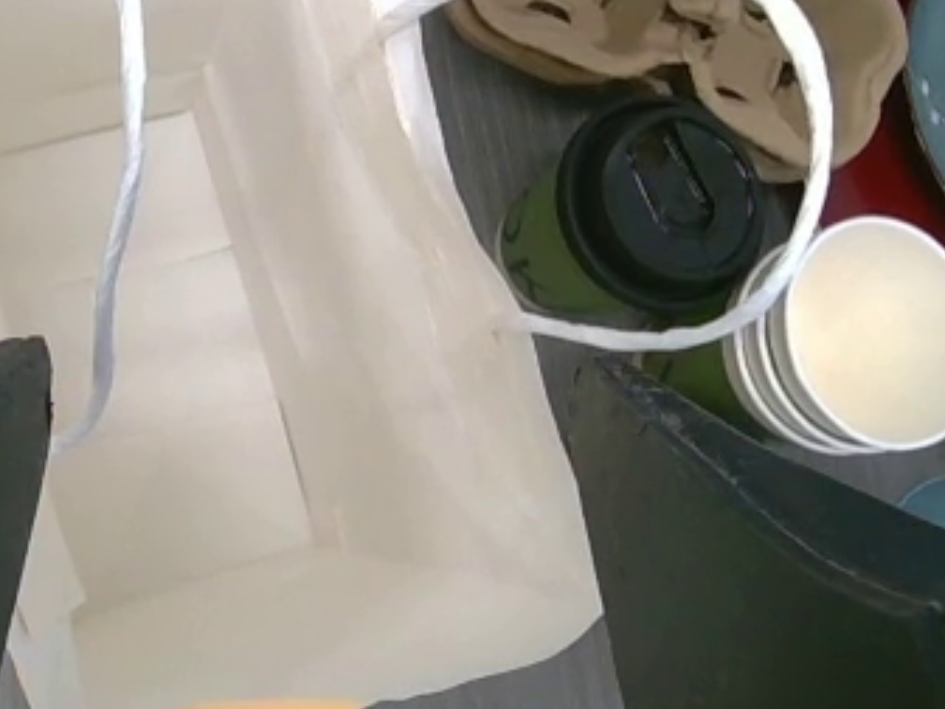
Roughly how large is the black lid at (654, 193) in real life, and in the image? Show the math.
Physical size: about 8.4 cm
Opposite edges: (614, 111), (709, 302)
Apparent size = sqrt((709 - 614)^2 + (302 - 111)^2) = 213 px
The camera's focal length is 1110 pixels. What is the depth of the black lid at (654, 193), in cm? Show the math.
Depth = focal length * physical size / apparent size = 1110 * 8.4 / 213 = 43.8 cm
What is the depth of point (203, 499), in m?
0.482
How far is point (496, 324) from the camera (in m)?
0.249
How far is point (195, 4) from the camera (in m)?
0.369
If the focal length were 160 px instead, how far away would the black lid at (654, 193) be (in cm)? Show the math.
Depth = focal length * physical size / apparent size = 160 * 8.4 / 213 = 6.3 cm
